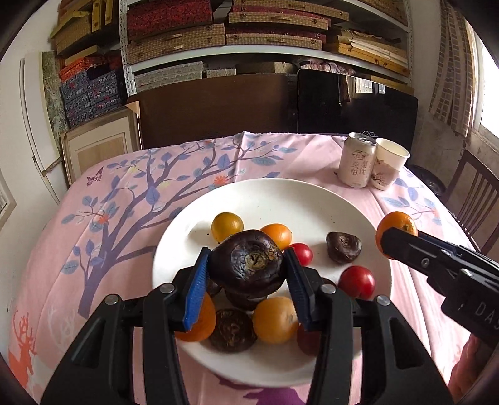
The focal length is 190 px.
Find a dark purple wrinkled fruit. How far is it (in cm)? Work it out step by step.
Position in the image: (245, 263)
Edges: (223, 288), (275, 243)
Size in pixels = sqrt((275 - 223)^2 + (288 - 243)^2) = 69 px
Real size: about 4.0 cm
Depth = focal length * real size / size in pixels = 190 * 4.0 / 69 = 11.0 cm
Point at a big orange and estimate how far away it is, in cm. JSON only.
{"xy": [399, 220], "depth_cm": 10.0}
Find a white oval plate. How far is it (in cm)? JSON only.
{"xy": [312, 211], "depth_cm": 25.6}
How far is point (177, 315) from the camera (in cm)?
6.4
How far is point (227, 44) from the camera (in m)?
0.710
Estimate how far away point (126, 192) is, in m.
0.319
